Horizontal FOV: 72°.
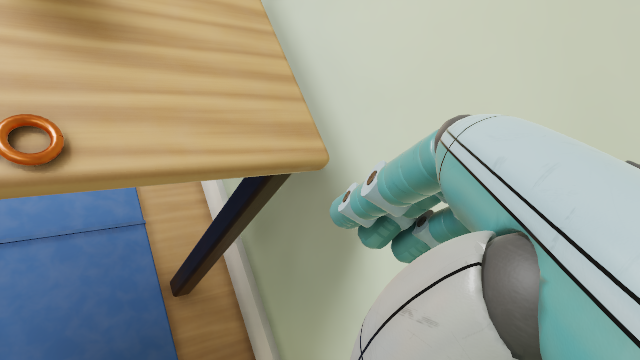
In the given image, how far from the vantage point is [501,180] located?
97 mm

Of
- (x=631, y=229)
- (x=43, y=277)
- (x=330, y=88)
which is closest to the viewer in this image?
(x=631, y=229)

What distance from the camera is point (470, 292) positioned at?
0.271ft

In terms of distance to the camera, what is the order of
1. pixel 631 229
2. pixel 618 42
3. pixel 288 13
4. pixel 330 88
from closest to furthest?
pixel 631 229, pixel 618 42, pixel 330 88, pixel 288 13

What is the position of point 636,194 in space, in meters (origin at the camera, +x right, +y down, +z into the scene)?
(0.053, 0.002, 0.073)

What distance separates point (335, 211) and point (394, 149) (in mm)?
540

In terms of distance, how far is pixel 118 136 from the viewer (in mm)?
525

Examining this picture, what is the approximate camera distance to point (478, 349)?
0.08m

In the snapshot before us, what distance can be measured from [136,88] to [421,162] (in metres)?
0.51

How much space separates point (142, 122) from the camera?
552mm

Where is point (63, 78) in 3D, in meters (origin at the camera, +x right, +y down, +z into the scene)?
(-0.309, -0.122, 0.529)

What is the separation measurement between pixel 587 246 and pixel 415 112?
0.66 metres

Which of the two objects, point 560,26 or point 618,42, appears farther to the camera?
point 560,26

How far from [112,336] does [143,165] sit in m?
0.71

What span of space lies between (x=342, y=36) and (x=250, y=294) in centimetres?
72.0

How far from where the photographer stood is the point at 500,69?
588 mm

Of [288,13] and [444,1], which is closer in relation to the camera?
[444,1]

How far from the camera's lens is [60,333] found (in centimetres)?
99.5

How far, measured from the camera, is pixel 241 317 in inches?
48.70

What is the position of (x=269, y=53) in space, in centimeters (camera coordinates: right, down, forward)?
(-8.6, -21.5, 74.6)

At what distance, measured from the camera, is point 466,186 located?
0.11m

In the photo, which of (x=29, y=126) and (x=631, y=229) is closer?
(x=631, y=229)

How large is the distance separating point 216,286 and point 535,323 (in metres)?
1.25
